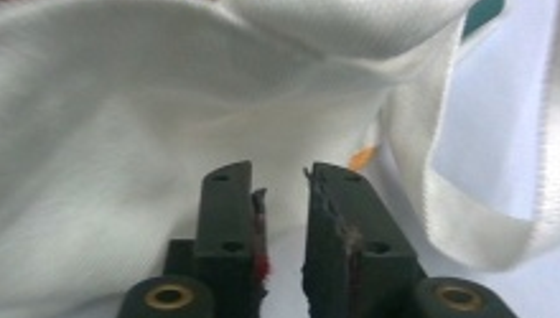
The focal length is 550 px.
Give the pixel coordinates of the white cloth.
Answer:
(6, 128)

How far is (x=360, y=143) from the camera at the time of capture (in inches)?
6.37

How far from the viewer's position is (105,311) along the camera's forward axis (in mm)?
149

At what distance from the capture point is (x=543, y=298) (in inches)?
6.26

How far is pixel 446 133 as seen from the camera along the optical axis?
7.27 inches

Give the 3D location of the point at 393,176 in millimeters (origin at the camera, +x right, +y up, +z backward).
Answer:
(34, -6, -175)

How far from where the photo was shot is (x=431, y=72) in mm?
152

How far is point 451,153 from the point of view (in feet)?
0.593

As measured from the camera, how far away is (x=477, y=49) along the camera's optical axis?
0.657ft

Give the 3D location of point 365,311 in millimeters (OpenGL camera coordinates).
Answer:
(12, -22, -79)

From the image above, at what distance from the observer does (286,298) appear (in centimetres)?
15.7
